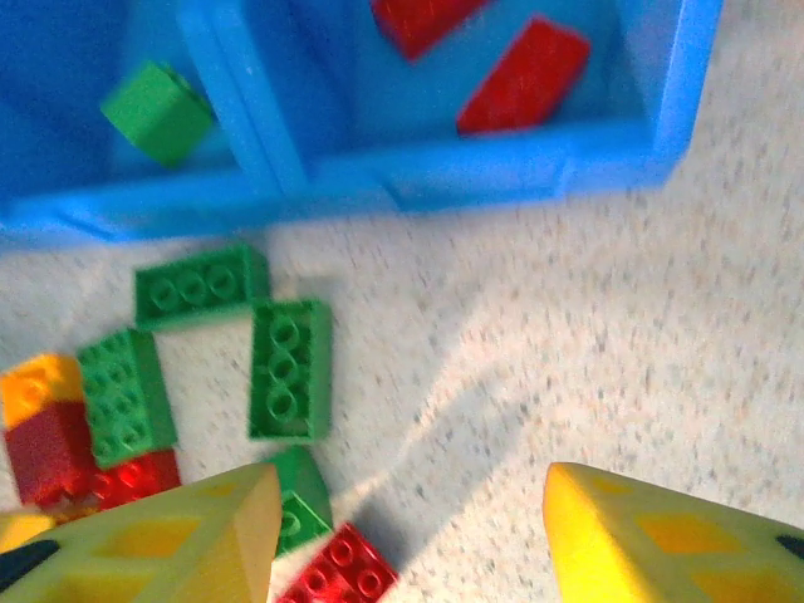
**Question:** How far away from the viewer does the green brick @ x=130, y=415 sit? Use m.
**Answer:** 0.234 m.

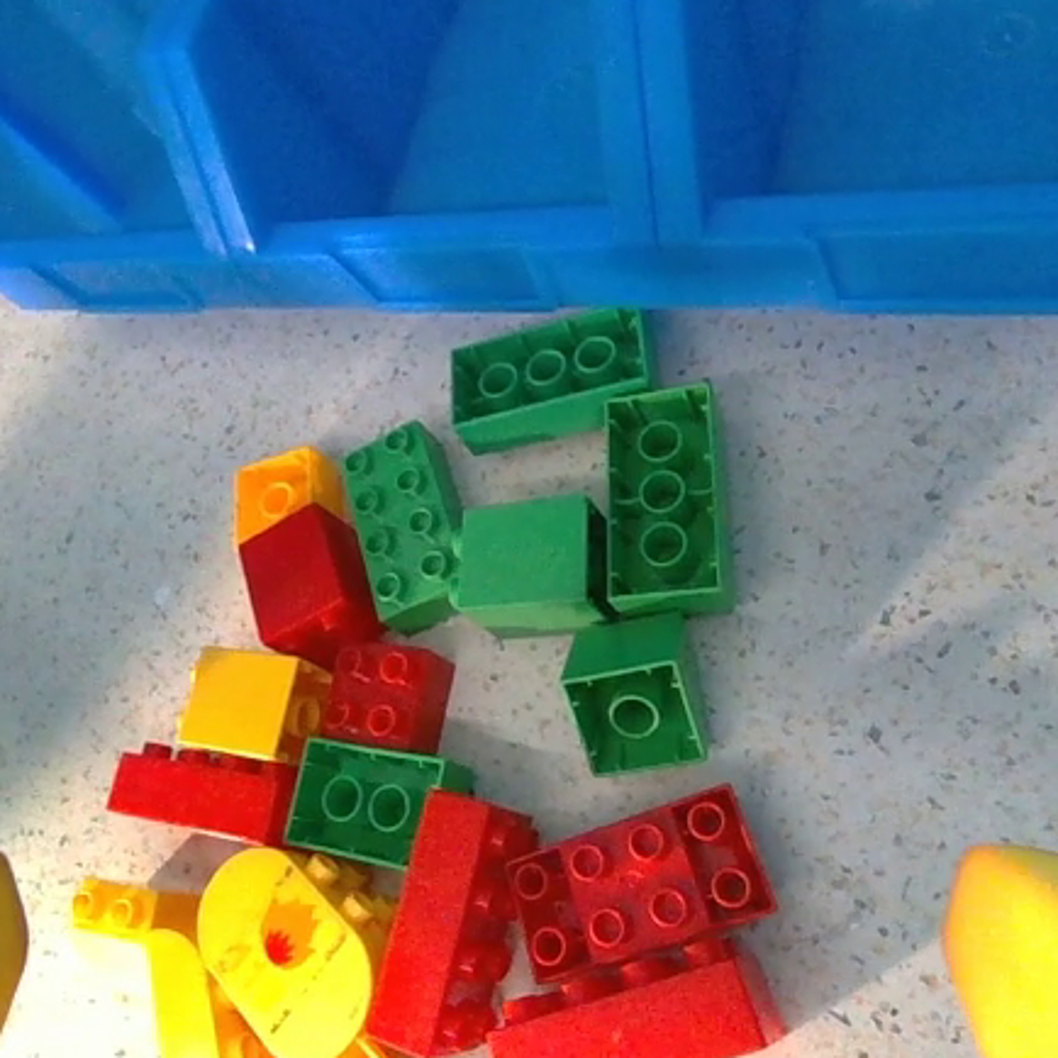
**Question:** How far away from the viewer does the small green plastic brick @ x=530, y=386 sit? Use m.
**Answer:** 0.305 m.

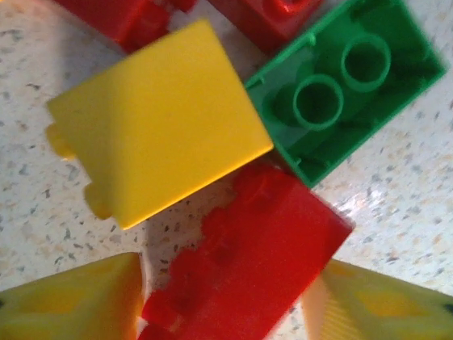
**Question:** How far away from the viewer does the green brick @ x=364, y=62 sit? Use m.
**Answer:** 0.085 m.

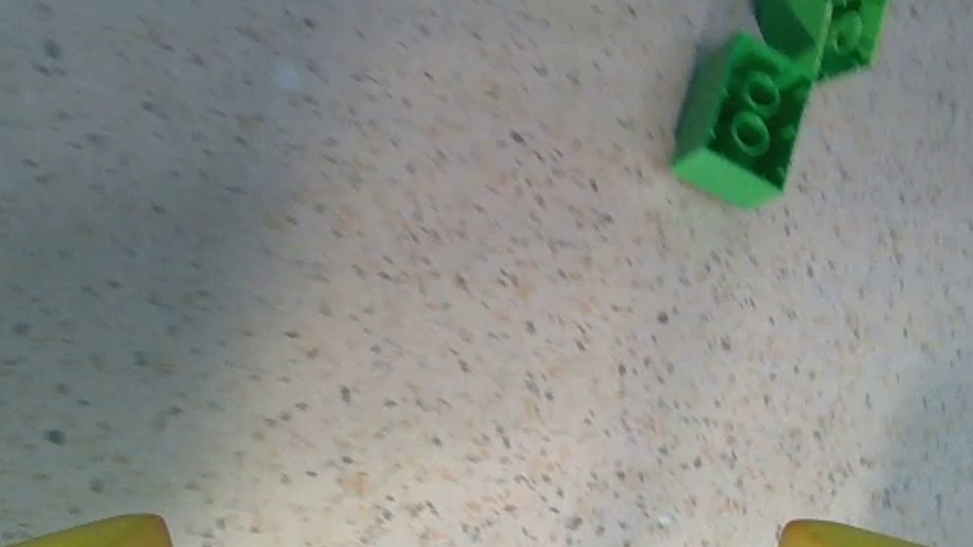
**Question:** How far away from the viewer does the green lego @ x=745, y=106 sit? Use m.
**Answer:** 0.238 m.

